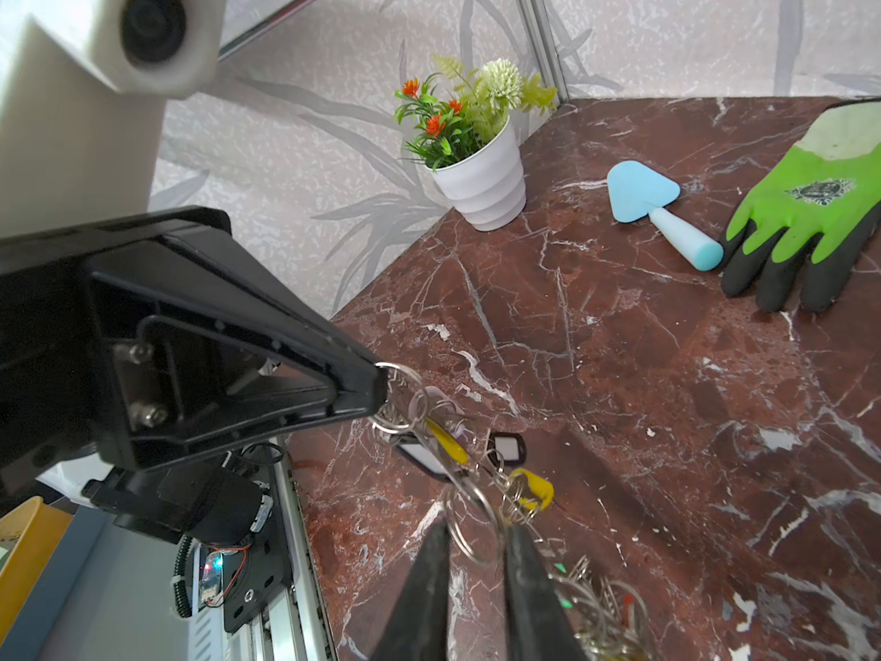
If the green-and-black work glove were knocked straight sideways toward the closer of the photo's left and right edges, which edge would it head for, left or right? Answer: Right.
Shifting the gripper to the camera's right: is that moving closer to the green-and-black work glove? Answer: Yes.
